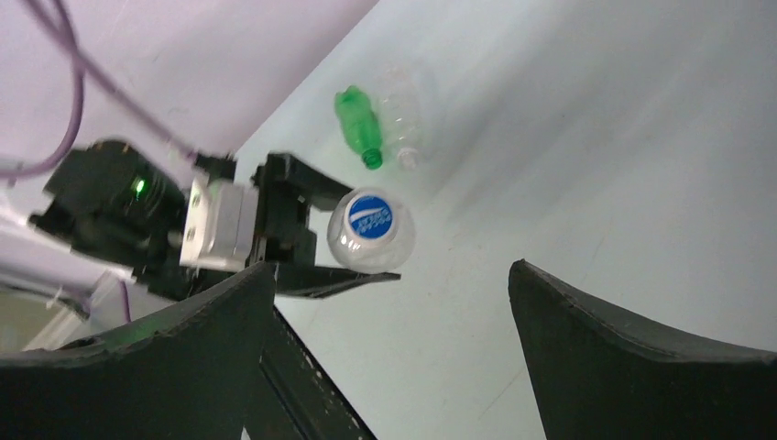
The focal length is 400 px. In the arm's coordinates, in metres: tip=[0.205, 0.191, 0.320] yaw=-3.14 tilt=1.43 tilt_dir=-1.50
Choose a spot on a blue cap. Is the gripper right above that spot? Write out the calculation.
Blue cap: pixel (370, 215)
Where the gripper would land: (524, 383)
Offset right in the image ≈ -0.030 m
Offset up in the image ≈ 0.051 m
Image right, in the arm's axes = (cos(yaw), sin(yaw)) = (cos(-3.14), sin(-3.14)) = (-1.000, -0.002)
Image up, in the arm's axes = (-sin(yaw), cos(yaw)) = (0.002, -1.000)
Move = offset right × image right + offset up × image up = -0.030 × (-1.000, -0.002) + 0.051 × (0.002, -1.000) = (0.030, -0.051) m
Target = tip + move = (0.205, 0.191) + (0.030, -0.051) = (0.235, 0.140) m
Distance to move = √(0.030² + (-0.051)²) = 0.059 m
Lined up (within 0.02 m)? 0.059 ≥ 0.02, so no
